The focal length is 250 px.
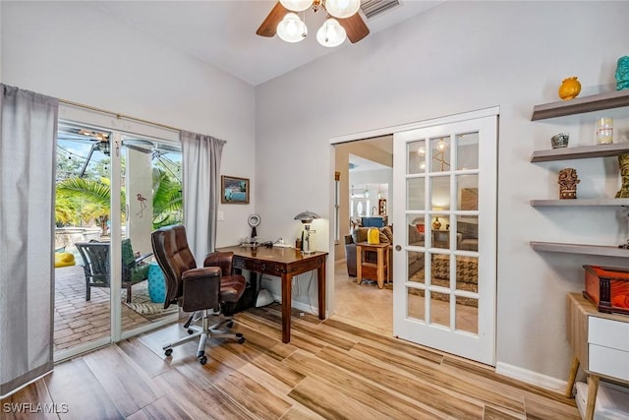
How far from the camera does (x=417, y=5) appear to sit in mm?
2299

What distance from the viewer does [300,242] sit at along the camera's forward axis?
318 centimetres

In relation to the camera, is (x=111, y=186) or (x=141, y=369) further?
(x=111, y=186)

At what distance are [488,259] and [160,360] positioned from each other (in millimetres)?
2913

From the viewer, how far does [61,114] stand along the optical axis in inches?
83.1

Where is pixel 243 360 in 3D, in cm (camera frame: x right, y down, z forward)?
(-62, 131, 218)

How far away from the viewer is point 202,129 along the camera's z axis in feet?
10.3

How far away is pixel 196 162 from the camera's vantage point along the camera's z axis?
3.00m

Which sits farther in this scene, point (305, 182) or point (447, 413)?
point (305, 182)

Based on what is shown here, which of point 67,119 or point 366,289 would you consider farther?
point 366,289

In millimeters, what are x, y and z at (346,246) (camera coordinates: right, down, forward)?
(617, 703, 4848)

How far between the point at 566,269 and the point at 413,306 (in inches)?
47.7

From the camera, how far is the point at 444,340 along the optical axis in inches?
90.1

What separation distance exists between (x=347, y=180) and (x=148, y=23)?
4713mm

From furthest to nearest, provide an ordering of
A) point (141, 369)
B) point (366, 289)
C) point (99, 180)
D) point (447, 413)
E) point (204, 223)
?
point (366, 289) → point (204, 223) → point (99, 180) → point (141, 369) → point (447, 413)

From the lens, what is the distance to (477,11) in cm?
211

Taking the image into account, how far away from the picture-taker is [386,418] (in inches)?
62.5

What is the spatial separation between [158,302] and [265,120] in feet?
8.88

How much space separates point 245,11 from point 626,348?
368cm

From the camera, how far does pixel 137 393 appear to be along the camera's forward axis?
1.78 m

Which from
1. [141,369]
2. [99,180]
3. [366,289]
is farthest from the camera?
[366,289]

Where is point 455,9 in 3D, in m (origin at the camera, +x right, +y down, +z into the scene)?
(1.24, -1.76, 2.21)

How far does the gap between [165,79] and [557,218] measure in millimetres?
3871
